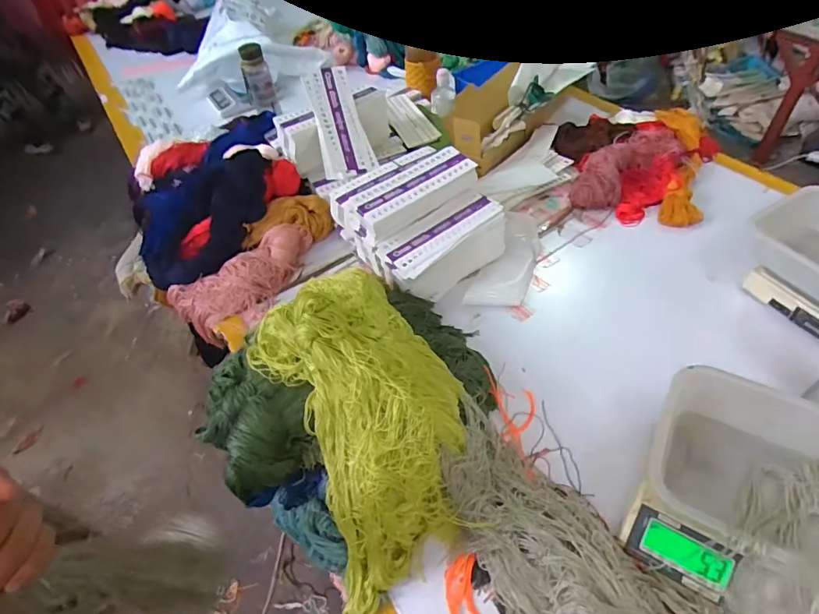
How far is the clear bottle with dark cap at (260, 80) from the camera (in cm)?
132.4
